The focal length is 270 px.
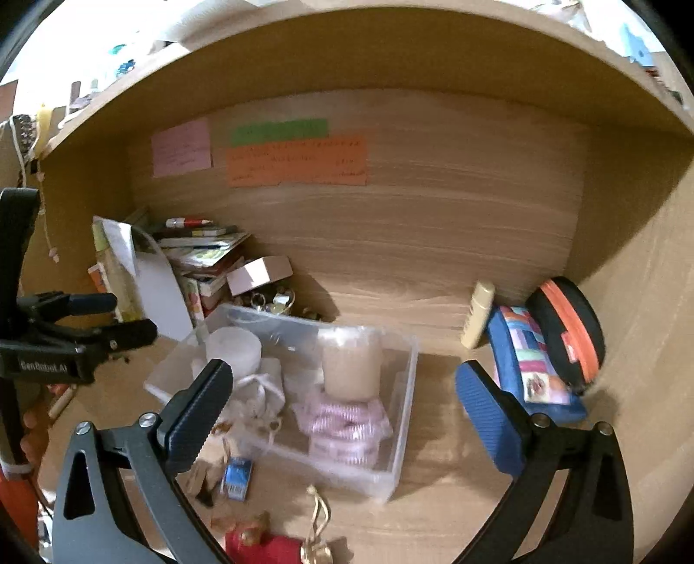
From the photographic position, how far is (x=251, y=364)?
0.269 meters

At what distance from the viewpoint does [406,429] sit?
18.1cm

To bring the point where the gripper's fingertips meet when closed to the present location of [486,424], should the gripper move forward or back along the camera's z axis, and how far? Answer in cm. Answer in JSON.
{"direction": "back", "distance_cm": 5.5}

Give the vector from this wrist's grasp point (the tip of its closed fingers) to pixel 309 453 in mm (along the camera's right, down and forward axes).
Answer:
(-29, 102, 65)

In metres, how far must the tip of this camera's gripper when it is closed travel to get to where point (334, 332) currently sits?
0.101

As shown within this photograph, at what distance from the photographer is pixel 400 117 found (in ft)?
0.902

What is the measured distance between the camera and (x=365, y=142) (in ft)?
0.985

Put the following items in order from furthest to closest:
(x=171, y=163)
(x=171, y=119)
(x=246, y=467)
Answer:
(x=171, y=163) → (x=171, y=119) → (x=246, y=467)

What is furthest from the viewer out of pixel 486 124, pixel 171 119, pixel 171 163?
pixel 171 163

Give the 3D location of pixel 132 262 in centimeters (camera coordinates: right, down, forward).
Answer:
(-25.0, -3.1, 24.5)

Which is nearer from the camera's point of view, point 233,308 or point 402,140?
point 402,140

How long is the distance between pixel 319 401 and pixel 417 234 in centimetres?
24.9

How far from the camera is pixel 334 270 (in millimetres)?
400

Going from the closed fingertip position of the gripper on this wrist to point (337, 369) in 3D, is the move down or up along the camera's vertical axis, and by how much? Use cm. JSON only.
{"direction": "down", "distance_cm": 3.5}

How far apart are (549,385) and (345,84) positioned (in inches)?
16.26

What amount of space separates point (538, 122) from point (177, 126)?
0.540 m

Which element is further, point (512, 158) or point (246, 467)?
point (512, 158)

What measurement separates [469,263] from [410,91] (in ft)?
0.801

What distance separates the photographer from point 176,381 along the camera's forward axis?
25.1 cm

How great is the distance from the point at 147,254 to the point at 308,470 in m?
0.334

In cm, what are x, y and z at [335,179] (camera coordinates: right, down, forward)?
(-0.9, -14.3, 33.3)

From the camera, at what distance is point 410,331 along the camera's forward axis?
1.338ft

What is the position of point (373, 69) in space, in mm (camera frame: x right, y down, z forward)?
(30, -218, 199)

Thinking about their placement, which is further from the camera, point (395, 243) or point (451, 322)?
point (451, 322)

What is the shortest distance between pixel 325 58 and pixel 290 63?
3.2 centimetres

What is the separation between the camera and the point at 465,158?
0.920 feet

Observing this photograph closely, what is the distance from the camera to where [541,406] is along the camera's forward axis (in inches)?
8.00
